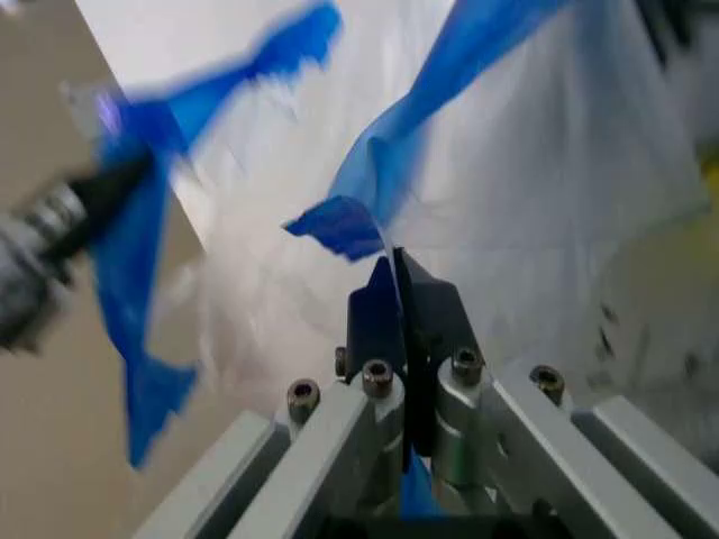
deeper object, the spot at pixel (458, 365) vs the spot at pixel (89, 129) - The spot at pixel (89, 129)
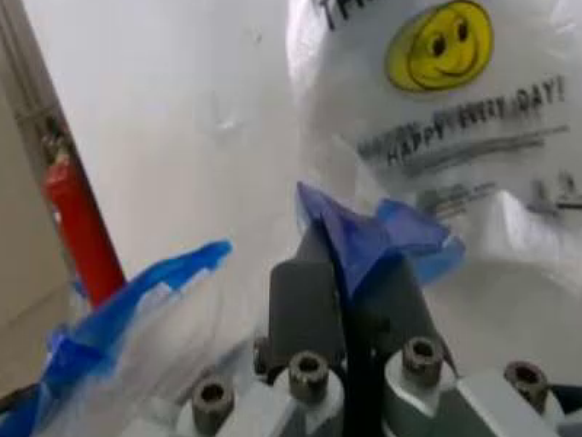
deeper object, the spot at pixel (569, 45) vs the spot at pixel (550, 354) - The spot at pixel (550, 354)
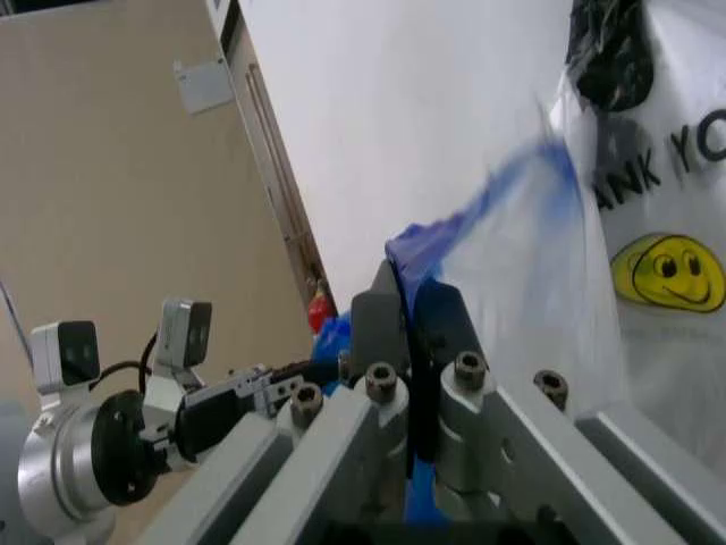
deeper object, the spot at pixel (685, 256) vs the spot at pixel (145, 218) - The spot at pixel (145, 218)
